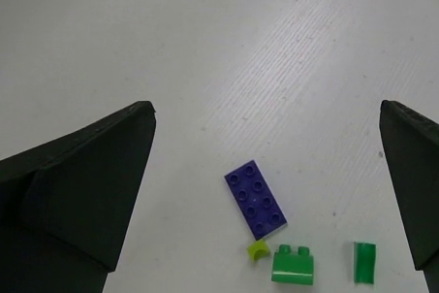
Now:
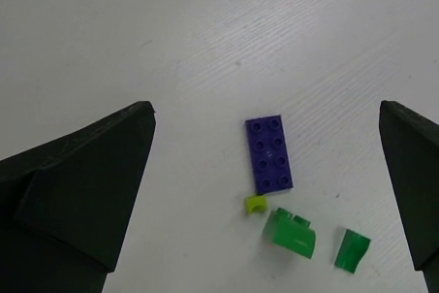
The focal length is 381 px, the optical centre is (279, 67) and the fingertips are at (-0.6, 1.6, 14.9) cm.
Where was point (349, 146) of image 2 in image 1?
[328, 162]
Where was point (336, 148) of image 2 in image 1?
[317, 169]
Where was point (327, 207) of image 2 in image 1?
[327, 227]
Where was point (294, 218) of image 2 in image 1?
[295, 250]
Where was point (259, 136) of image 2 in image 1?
[239, 186]
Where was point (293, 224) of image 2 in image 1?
[293, 256]
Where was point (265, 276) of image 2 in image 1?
out of view
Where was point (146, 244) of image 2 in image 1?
out of view
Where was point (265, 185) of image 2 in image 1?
[259, 229]
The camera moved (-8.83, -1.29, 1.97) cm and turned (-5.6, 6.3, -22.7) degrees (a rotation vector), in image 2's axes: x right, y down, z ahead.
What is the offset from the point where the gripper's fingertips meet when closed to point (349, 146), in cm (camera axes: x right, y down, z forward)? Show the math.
In image 1: (328, 162)
Lens distortion: small
With the camera's turn undone = (328, 162) rotated by (5.6, -6.3, 22.7) degrees = (254, 127)
Disparity in x = 254 − 349 = -95 px
Pixels from centre = 254 − 279 = -25 px
Depth = (focal length × move right − pixels from centre × move ahead) / disparity = (381 × (-8.83) − (-25) × 1.97) / (-95) = (-3364.23 − (-49.25)) / (-95) = -3314.98 / (-95) = 34.9 cm
Right of the camera = (x − centre x) × depth / focal length = (349 − 279) × 34.9 / 381 = 6.4 cm
Down from the camera = (y − centre y) × depth / focal length = (146 − 67) × 34.9 / 381 = 7.2 cm
From the fingertips = (right, down, depth) − fingertips = (6.4, 7.2, 34.9) − (-0.6, 1.6, 14.9) = (7.0, 5.6, 20.0) cm
Between the fingers? no
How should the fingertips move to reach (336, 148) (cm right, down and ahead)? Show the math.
In image 1: (317, 169)
Lens distortion: small
With the camera's turn undone = (317, 169) rotated by (5.6, -6.3, 22.7) degrees = (241, 129)
Disparity in x = 241 − 336 = -95 px
Pixels from centre = 241 − 279 = -38 px
Depth = (focal length × move right − pixels from centre × move ahead) / disparity = (381 × (-8.83) − (-38) × 1.97) / (-95) = (-3364.23 − (-74.86)) / (-95) = -3289.37 / (-95) = 34.6 cm
Right of the camera = (x − centre x) × depth / focal length = (336 − 279) × 34.6 / 381 = 5.2 cm
Down from the camera = (y − centre y) × depth / focal length = (148 − 67) × 34.6 / 381 = 7.4 cm
From the fingertips = (right, down, depth) − fingertips = (5.2, 7.4, 34.6) − (-0.6, 1.6, 14.9) = (5.8, 5.8, 19.7) cm
Between the fingers? no
